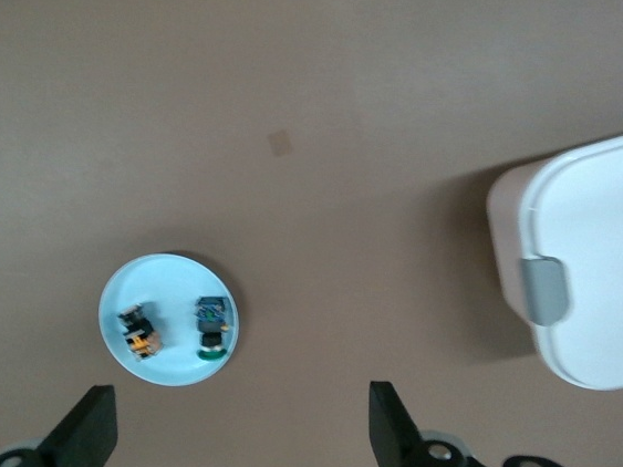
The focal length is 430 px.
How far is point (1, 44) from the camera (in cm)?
53.1
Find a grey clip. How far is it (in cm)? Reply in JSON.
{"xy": [542, 273], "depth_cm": 39.0}
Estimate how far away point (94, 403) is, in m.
0.134
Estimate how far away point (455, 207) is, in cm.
53.4
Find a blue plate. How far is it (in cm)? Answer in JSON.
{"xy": [166, 282], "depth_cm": 57.1}
